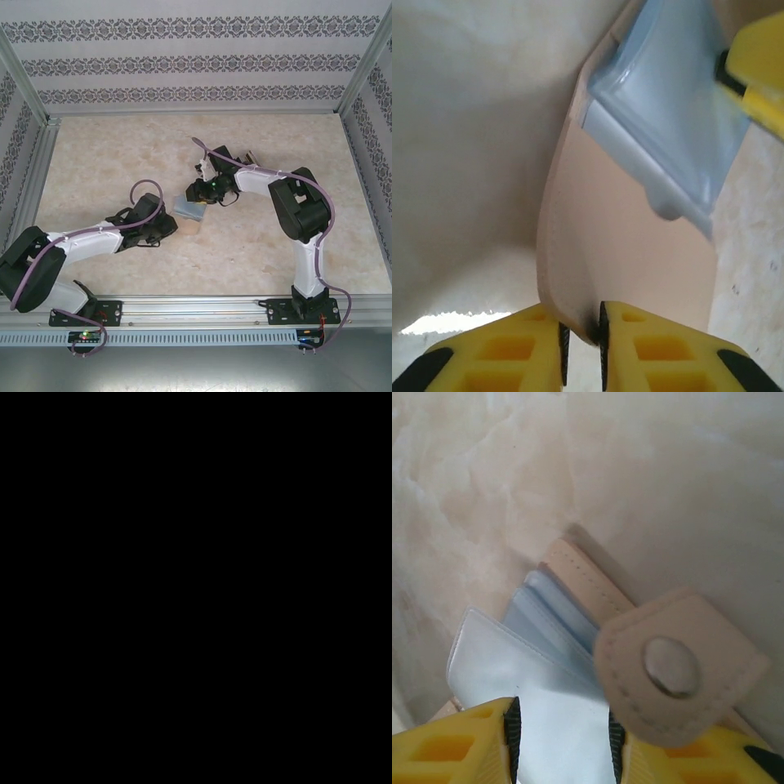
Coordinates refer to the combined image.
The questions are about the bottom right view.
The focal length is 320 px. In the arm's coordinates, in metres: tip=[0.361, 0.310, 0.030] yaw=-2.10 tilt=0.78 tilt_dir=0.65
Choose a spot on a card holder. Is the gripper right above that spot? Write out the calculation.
Card holder: at (568, 563)
Spot straight below the gripper: (591, 697)
Error right in the image ≈ -0.013 m
Error up in the image ≈ 0.041 m
Image right, in the arm's axes = (cos(yaw), sin(yaw)) = (cos(-2.10), sin(-2.10)) = (-0.505, -0.863)
Image up, in the arm's axes = (-sin(yaw), cos(yaw)) = (0.863, -0.505)
Move = error right × image right + error up × image up = -0.013 × (-0.505, -0.863) + 0.041 × (0.863, -0.505) = (0.042, -0.009) m
New position = tip + move = (0.361, 0.310) + (0.042, -0.009) = (0.403, 0.301) m
Length of the move = √(0.042² + (-0.009)²) = 0.043 m
Lined up (within 0.02 m)? 0.043 ≥ 0.02, so no
